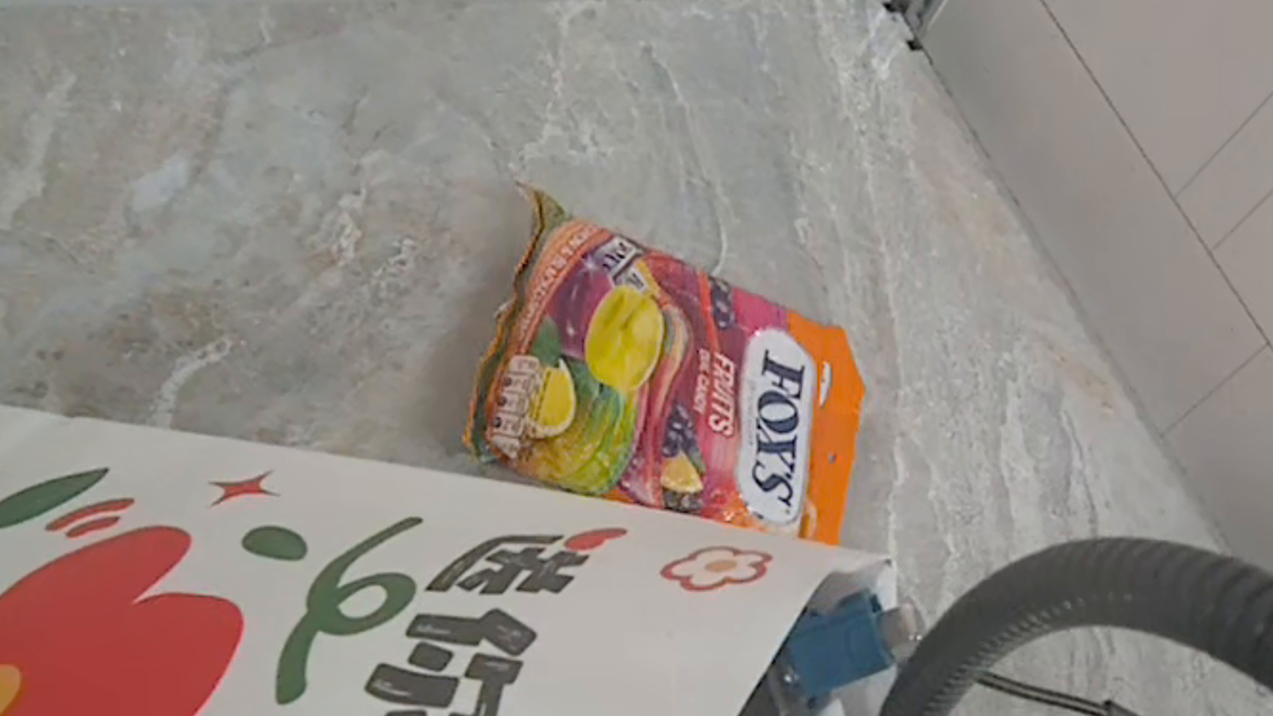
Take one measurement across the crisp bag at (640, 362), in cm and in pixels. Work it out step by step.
Physical span ≈ 17.2 cm
Edges: (499, 325), (858, 420)
Span in pixels = √((858 − 499)² + (420 − 325)²) = 371 px
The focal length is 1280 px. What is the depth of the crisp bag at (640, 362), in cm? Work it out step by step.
Depth = focal length × physical span ÷ span in pixels = 1280 × 17.2 ÷ 371 = 59.3 cm
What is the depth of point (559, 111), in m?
0.62
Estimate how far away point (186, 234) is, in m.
0.49
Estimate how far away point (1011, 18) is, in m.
0.81
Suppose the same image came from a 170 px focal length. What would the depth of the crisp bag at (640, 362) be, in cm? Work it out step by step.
Depth = focal length × physical span ÷ span in pixels = 170 × 17.2 ÷ 371 = 7.9 cm
